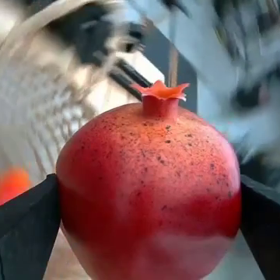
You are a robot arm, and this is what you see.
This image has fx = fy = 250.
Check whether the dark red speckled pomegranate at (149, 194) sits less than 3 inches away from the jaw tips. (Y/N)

Y

